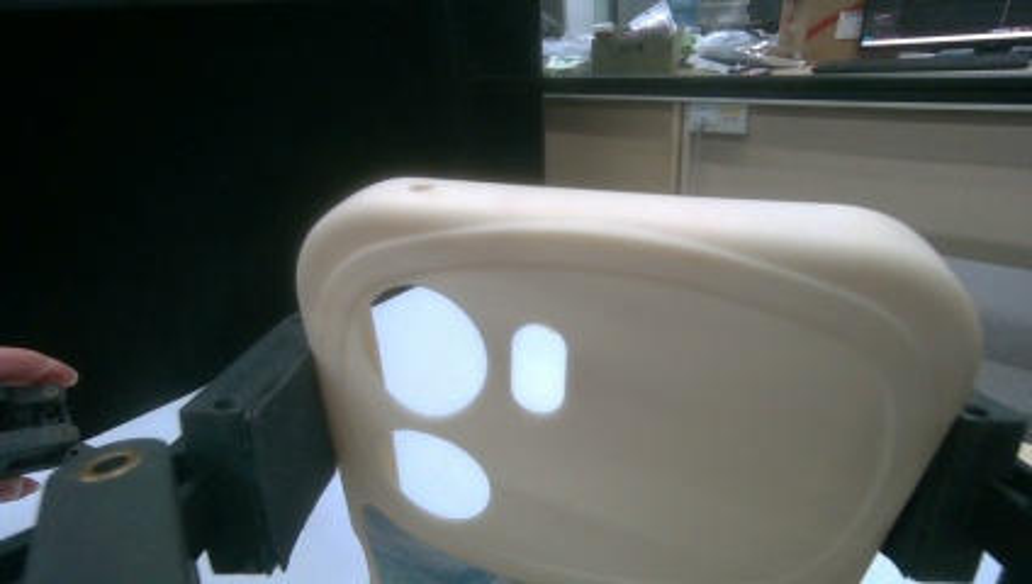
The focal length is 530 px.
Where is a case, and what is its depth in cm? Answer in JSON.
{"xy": [634, 390], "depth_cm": 6.8}
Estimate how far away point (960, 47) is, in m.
1.43
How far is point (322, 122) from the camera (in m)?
1.22
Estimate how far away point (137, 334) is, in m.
0.97
